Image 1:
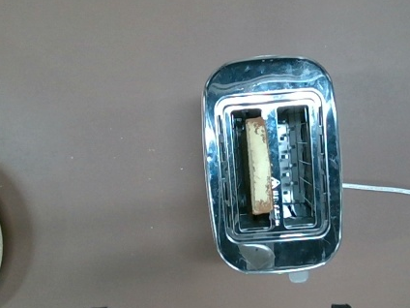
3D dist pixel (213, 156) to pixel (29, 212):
39.2 cm
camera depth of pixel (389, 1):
56.6 cm
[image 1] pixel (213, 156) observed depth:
42.9 cm
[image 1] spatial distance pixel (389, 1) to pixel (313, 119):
29.8 cm
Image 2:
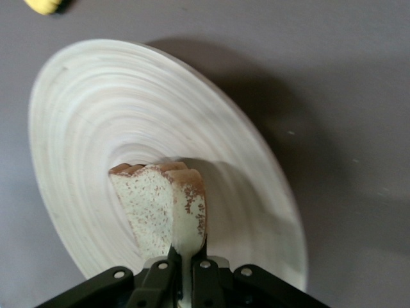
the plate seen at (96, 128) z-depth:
23.4 cm
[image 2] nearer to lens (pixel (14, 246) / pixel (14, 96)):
pixel (14, 96)
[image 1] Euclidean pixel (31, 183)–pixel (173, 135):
25.4 cm
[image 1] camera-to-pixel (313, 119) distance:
41.6 cm
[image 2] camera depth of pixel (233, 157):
15.6 cm
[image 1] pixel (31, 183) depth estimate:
65.5 cm
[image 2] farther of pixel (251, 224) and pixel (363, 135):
pixel (251, 224)
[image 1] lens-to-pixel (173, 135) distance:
61.9 cm
